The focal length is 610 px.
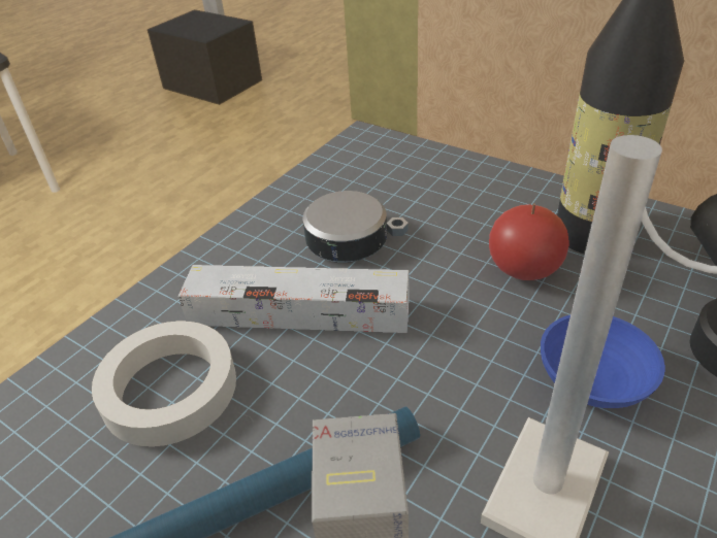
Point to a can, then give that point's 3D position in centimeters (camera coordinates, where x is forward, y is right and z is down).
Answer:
[345,226], at (60.2, -1.3, -4.2)

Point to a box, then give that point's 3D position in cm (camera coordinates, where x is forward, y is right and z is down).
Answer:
[297, 298], at (52.4, -5.2, 2.5)

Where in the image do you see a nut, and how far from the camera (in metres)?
(397, 226), 0.654 metres

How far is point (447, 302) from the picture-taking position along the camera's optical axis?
1.850 ft

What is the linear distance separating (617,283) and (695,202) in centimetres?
65.9

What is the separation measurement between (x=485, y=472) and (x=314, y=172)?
1.419 feet

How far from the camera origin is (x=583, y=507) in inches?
15.52

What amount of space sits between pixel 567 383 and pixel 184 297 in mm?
335

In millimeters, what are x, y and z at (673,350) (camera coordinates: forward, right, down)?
(506, 259, 68)

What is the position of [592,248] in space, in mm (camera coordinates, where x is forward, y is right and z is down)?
(277, 106, -9)

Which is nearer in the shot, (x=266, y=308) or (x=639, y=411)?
(x=639, y=411)

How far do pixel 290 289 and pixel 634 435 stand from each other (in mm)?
293

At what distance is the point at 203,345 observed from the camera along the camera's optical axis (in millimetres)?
510

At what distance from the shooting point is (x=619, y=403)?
0.437 metres

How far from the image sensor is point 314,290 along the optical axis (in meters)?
0.530

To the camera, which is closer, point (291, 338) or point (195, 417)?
point (195, 417)

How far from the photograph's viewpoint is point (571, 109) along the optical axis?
2.827 feet

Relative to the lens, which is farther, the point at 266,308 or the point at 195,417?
the point at 266,308

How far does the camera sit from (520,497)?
402 millimetres

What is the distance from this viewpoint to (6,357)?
1.527 meters
